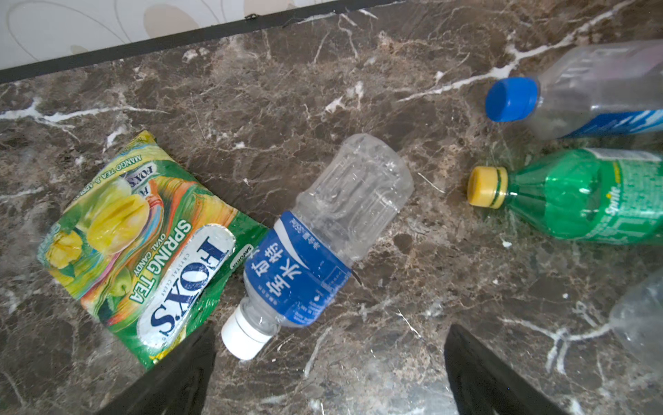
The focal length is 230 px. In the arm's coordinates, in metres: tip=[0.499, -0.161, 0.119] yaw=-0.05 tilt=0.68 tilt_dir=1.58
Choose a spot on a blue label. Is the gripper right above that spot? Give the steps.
Blue label: at (298, 274)
Spot straight below the gripper: (332, 300)
Error right in the picture ≈ -0.019 m
Error up in the picture ≈ 0.022 m
Picture right, in the arm's axes = (cos(yaw), sin(yaw)) = (cos(-0.05), sin(-0.05)) = (0.999, -0.050)
Picture up, in the arm's axes = (-sin(yaw), cos(yaw)) = (0.050, 0.999)
Move = error right × picture right + error up × picture up = -0.019 × (0.999, -0.050) + 0.022 × (0.050, 0.999) = (-0.018, 0.023) m
Target = tip + move = (0.499, -0.161) + (-0.018, 0.023) = (0.481, -0.138) m
Distance to move = √((-0.018)² + 0.023²) = 0.029 m
Lined up (within 0.02 m)? 0.029 ≥ 0.02, so no
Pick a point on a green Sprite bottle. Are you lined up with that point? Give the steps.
Green Sprite bottle: at (588, 193)
Spot straight below the gripper: (332, 300)
Error right in the picture ≈ 0.167 m
Error up in the picture ≈ 0.068 m
Picture right, in the arm's axes = (cos(yaw), sin(yaw)) = (cos(-0.05), sin(-0.05)) = (0.999, -0.050)
Picture up, in the arm's axes = (-sin(yaw), cos(yaw)) = (0.050, 0.999)
Move = error right × picture right + error up × picture up = 0.167 × (0.999, -0.050) + 0.068 × (0.050, 0.999) = (0.170, 0.060) m
Target = tip + move = (0.499, -0.161) + (0.170, 0.060) = (0.669, -0.101) m
Distance to move = √(0.170² + 0.060²) = 0.180 m
Lined up (within 0.02 m)? 0.180 ≥ 0.02, so no
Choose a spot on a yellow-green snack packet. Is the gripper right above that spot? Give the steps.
Yellow-green snack packet: at (146, 245)
Spot straight below the gripper: (332, 300)
Error right in the picture ≈ -0.145 m
Error up in the picture ≈ 0.042 m
Picture right, in the arm's axes = (cos(yaw), sin(yaw)) = (cos(-0.05), sin(-0.05)) = (0.999, -0.050)
Picture up, in the arm's axes = (-sin(yaw), cos(yaw)) = (0.050, 0.999)
Move = error right × picture right + error up × picture up = -0.145 × (0.999, -0.050) + 0.042 × (0.050, 0.999) = (-0.143, 0.049) m
Target = tip + move = (0.499, -0.161) + (-0.143, 0.049) = (0.356, -0.112) m
Distance to move = √((-0.143)² + 0.049²) = 0.151 m
Lined up (within 0.02 m)? 0.151 ≥ 0.02, so no
